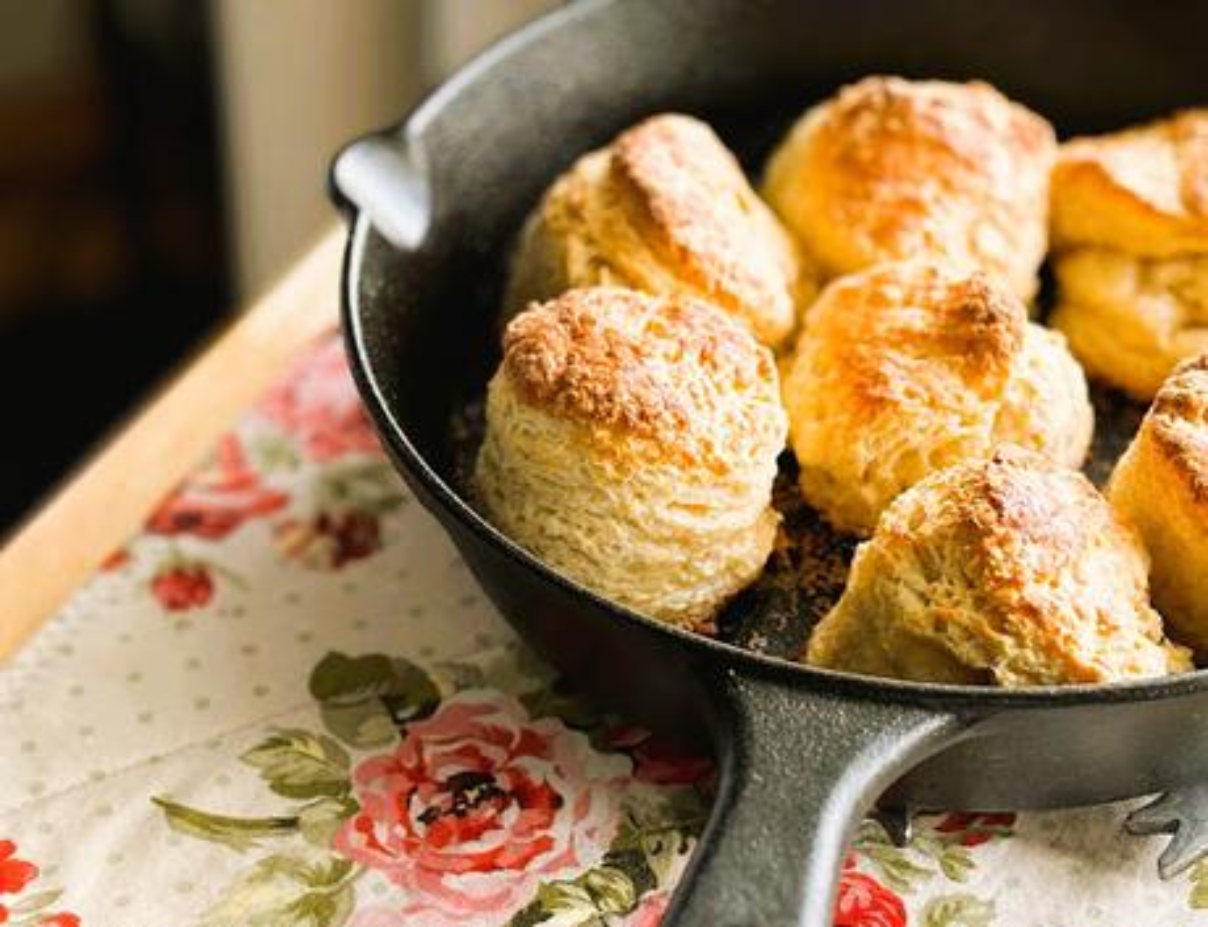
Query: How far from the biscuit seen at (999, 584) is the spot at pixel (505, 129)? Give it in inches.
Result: 8.1 in
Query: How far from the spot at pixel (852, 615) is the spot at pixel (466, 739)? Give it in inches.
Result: 3.4 in
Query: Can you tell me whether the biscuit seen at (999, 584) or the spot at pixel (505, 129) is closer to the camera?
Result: the biscuit seen at (999, 584)
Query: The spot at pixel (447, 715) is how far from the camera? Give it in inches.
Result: 22.1 in
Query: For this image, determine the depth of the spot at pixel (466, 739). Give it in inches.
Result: 21.9 in
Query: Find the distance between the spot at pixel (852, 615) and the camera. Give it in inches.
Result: 20.6 in
